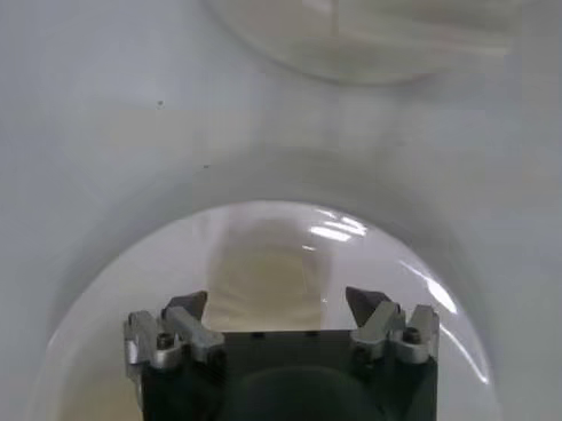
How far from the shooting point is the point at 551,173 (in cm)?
31.1

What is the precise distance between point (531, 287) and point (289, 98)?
0.786ft

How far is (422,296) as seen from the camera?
26.9 cm

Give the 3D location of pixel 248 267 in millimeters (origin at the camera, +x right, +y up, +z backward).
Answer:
(-23, -40, -263)

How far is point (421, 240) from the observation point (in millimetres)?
293

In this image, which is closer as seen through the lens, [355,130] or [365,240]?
[365,240]

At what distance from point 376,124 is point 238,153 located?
4.36 inches

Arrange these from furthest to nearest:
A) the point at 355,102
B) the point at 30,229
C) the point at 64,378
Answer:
the point at 355,102, the point at 30,229, the point at 64,378

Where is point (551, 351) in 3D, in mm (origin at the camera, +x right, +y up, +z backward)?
(207, -109, -292)

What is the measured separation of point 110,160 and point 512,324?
328 millimetres

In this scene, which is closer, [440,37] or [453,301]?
[453,301]

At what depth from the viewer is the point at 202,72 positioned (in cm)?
29.0

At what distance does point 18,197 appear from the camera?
264 mm

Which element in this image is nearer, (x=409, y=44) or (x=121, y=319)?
(x=121, y=319)

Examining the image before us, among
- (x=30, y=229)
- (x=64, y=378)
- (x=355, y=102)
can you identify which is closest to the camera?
(x=64, y=378)

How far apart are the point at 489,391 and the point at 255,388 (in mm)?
215

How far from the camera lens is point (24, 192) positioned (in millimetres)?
265

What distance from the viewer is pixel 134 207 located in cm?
27.2

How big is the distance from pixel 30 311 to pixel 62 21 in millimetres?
218

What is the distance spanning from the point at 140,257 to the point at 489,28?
33.1 centimetres

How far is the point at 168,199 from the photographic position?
0.276m

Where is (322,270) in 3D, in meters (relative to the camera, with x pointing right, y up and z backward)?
(0.029, -0.043, -0.270)

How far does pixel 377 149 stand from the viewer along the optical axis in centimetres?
29.8
